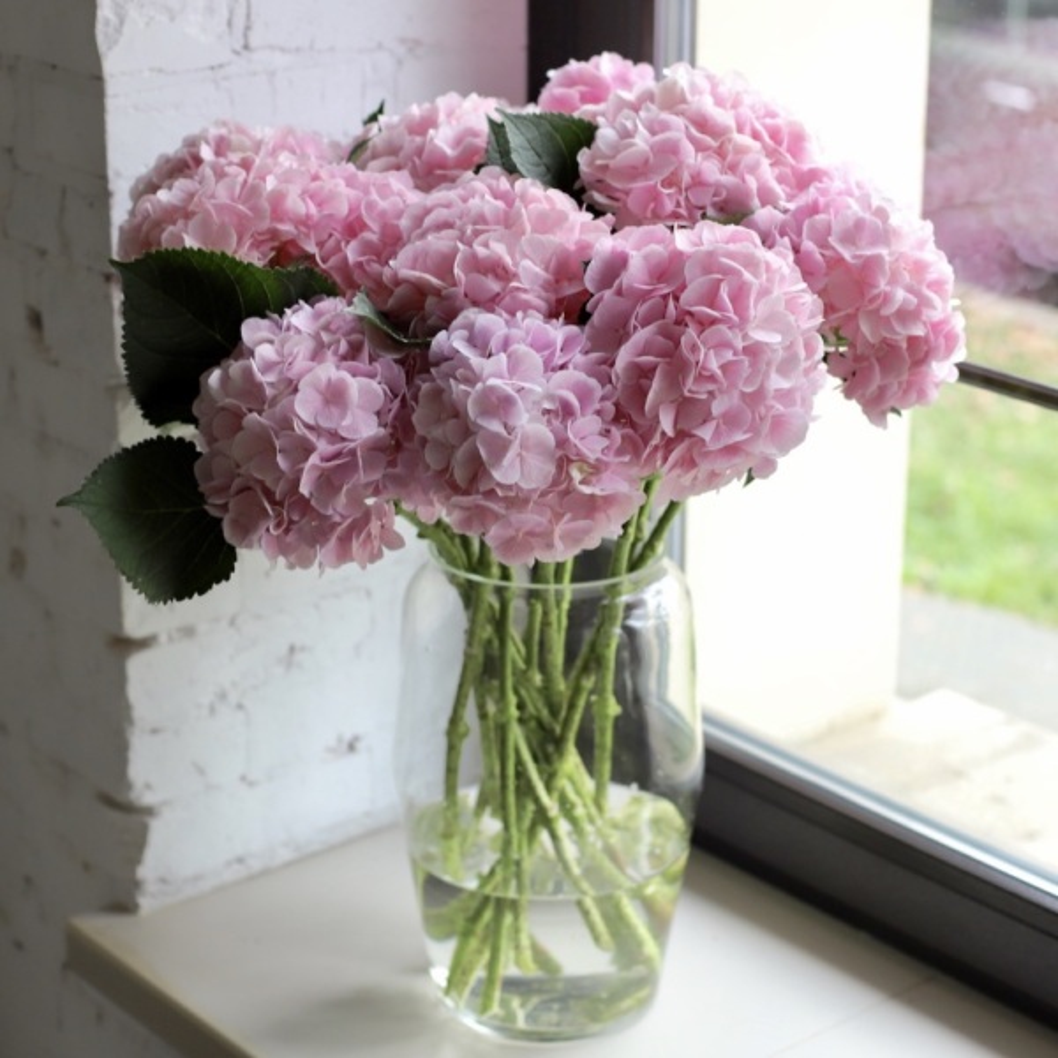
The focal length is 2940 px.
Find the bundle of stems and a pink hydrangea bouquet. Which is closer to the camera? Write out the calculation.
Bundle of stems: at (538, 759), depth ~ 186.7 cm
Pink hydrangea bouquet: at (501, 372), depth ~ 156.9 cm
Compare the depths: 156.9 < 186.7
Answer: pink hydrangea bouquet
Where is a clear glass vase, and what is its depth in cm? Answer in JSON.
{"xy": [549, 789], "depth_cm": 186.4}
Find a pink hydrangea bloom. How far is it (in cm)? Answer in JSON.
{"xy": [707, 351], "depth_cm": 157.8}
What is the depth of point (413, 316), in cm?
165.5
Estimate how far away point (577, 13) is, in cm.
214.4
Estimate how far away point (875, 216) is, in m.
1.673
